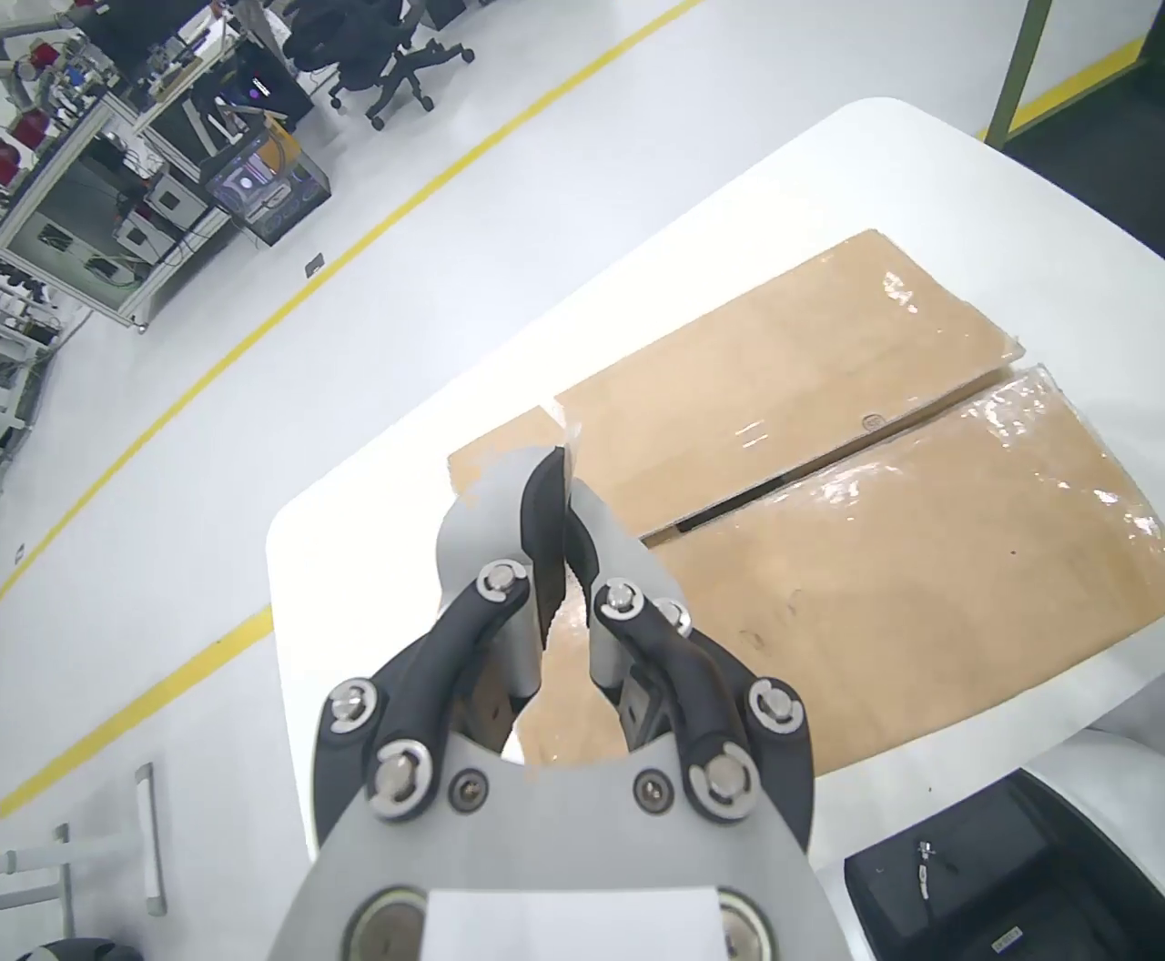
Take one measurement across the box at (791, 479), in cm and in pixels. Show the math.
Physical size ≈ 24.2 cm
Opposite edges: (704, 317), (929, 732)
Apparent size = sqrt((929 - 704)^2 + (732 - 317)^2) = 472 px
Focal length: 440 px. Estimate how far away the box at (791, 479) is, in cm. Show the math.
Depth = focal length * physical size / apparent size = 440 * 24.2 / 472 = 22.6 cm
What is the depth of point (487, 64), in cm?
217.6
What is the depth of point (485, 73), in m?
2.145
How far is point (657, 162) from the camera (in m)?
1.470
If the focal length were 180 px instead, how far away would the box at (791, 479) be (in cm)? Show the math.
Depth = focal length * physical size / apparent size = 180 * 24.2 / 472 = 9.2 cm
